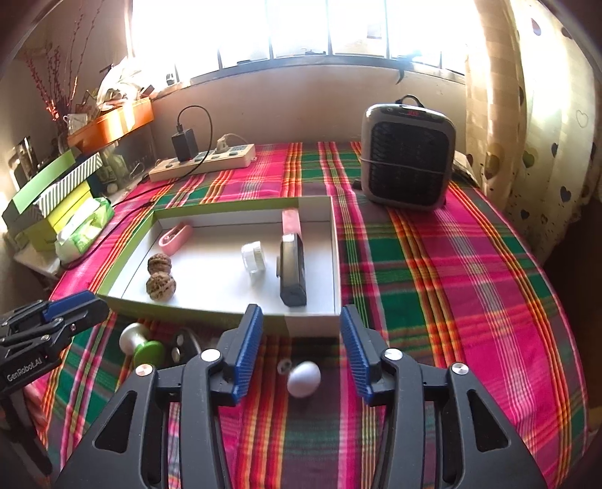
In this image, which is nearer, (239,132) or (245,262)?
(245,262)

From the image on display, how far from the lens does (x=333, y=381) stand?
14.6 cm

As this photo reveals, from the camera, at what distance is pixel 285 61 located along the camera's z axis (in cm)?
41.0

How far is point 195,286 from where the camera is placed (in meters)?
0.217

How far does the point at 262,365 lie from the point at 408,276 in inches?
6.07

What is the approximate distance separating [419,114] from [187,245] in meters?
0.315

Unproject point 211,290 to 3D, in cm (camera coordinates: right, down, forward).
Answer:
(-8.5, 3.7, 21.2)

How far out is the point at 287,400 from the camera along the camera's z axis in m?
0.138

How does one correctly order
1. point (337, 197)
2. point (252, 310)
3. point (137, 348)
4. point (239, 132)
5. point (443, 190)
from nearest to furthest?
point (252, 310) → point (137, 348) → point (443, 190) → point (337, 197) → point (239, 132)

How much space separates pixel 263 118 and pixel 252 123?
0.107ft

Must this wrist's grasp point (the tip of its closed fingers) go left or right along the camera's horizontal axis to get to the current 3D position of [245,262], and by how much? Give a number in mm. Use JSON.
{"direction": "left", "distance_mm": 50}

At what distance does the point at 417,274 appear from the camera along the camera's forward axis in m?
0.205

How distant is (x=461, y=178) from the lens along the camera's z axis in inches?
14.02

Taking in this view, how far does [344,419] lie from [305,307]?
97 millimetres

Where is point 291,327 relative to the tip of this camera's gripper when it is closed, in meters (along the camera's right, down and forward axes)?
(-0.007, 0.018, 0.033)

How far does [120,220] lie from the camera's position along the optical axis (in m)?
0.340

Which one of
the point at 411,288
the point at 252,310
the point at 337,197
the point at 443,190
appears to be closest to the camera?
the point at 252,310

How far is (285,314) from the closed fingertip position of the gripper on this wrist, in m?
0.024

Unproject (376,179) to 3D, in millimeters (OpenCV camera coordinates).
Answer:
(95, -89, 264)

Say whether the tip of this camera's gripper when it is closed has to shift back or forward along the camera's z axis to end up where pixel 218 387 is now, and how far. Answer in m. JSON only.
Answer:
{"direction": "back", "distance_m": 0.063}

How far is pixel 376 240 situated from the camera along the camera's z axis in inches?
9.68

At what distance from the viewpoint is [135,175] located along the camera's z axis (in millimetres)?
500

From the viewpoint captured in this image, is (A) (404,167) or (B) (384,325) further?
(A) (404,167)

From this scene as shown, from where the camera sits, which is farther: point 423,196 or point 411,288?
point 423,196

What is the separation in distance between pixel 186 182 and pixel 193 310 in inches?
13.79

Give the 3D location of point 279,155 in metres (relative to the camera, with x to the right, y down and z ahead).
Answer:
(-0.042, -0.207, 0.462)

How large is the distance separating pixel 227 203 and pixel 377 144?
0.190m
